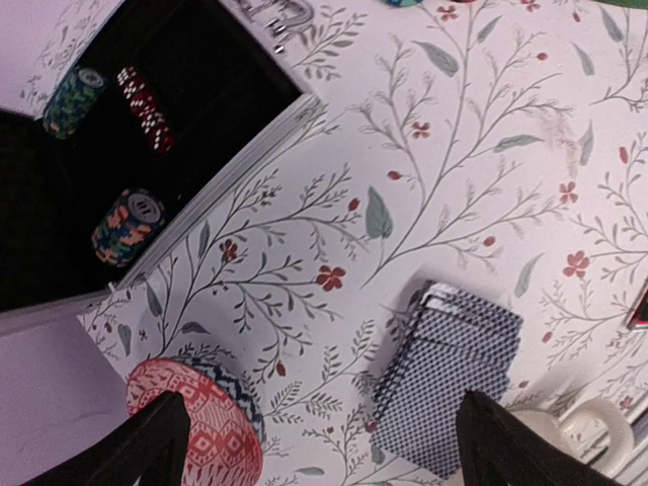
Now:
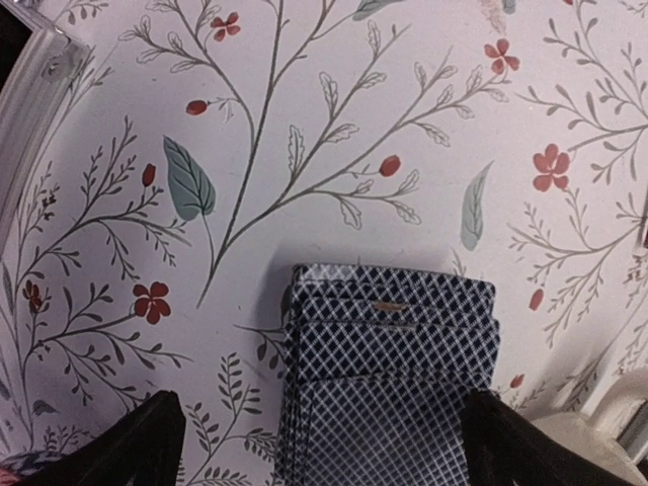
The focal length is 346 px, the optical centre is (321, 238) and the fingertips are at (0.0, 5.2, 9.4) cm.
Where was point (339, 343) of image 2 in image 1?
[439, 324]
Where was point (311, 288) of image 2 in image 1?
[434, 293]
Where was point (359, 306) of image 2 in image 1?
[454, 309]
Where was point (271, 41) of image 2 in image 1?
[445, 149]
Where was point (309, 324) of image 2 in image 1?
[428, 310]
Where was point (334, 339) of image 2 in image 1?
[437, 322]
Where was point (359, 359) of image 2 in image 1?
[446, 336]
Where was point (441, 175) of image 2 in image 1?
[514, 253]
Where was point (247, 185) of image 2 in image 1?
[412, 229]
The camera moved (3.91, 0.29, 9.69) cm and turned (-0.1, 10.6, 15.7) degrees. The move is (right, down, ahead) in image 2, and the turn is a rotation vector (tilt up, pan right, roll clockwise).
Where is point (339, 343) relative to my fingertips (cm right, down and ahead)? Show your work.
In image 1: (439, 324)
Lens distortion: too large to triangulate
Depth by eye ≈ 9.8 cm
Right of the camera = (x - centre x) · depth / focal length = (339 - 321) · 9.8 / 346 = 0.5 cm
Down from the camera = (y - centre y) · depth / focal length = (343 - 238) · 9.8 / 346 = 3.0 cm
Offset = (right, down, depth) - fingertips = (0.5, 3.0, 9.8) - (0.0, 5.2, 9.4) = (0.5, -2.2, 0.4) cm
Between the fingers? maybe
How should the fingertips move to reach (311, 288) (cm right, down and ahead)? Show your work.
In image 1: (434, 293)
Lens distortion: too large to triangulate
Depth by eye ≈ 10.3 cm
Right of the camera = (x - centre x) · depth / focal length = (311 - 321) · 10.3 / 346 = -0.3 cm
Down from the camera = (y - centre y) · depth / focal length = (288 - 238) · 10.3 / 346 = 1.5 cm
Offset = (right, down, depth) - fingertips = (-0.3, 1.5, 10.3) - (0.0, 5.2, 9.4) = (-0.3, -3.7, 0.9) cm
Between the fingers? no
